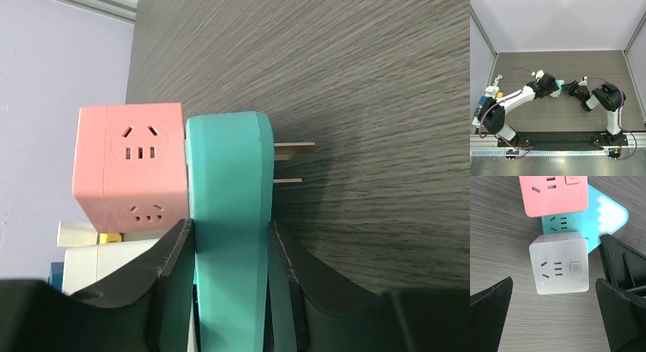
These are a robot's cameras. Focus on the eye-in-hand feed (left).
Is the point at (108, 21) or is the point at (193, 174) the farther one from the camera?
the point at (108, 21)
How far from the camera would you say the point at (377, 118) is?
150 millimetres
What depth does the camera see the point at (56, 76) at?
682 millimetres
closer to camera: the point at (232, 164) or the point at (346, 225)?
the point at (232, 164)
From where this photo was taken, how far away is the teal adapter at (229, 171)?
133 millimetres
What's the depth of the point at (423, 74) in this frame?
133 millimetres
